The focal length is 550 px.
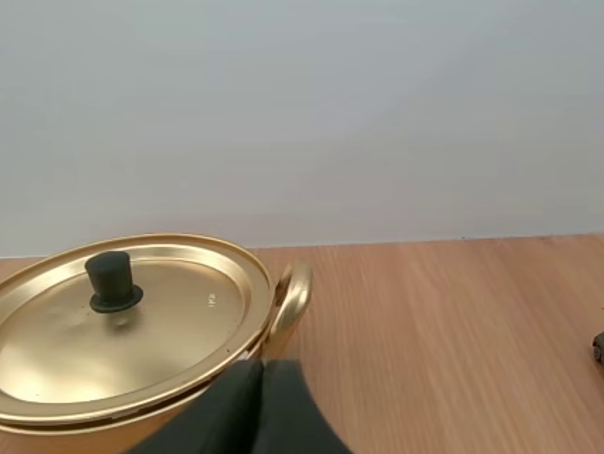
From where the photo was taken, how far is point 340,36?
1.394 ft

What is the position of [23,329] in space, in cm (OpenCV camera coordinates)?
(-14.3, 5.3, 28.8)

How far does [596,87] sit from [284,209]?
277mm

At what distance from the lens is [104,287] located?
282 millimetres

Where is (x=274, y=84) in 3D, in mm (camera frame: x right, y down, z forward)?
(-21, -113, 443)

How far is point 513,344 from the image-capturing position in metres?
0.361

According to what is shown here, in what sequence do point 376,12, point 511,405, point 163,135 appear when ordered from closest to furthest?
point 511,405 → point 376,12 → point 163,135

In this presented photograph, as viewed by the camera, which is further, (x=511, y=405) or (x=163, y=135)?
(x=163, y=135)

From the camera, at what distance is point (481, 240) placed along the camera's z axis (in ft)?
1.628

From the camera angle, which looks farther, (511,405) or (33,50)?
(33,50)

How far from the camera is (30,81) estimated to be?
17.64 inches

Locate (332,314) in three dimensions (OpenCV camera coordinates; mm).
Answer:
(23, 65, 408)

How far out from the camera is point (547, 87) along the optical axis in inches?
17.19

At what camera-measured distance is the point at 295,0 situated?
41.4 centimetres

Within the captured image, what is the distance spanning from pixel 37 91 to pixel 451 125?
33.6 centimetres

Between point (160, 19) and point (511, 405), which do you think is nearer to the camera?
point (511, 405)

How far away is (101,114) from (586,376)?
40.6 centimetres

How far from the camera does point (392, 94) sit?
44.4cm

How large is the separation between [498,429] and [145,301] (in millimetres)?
204

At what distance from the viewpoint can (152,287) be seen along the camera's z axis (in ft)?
1.023

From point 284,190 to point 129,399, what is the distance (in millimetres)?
280

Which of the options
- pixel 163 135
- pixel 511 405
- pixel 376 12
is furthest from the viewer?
pixel 163 135

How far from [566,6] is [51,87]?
0.404 metres
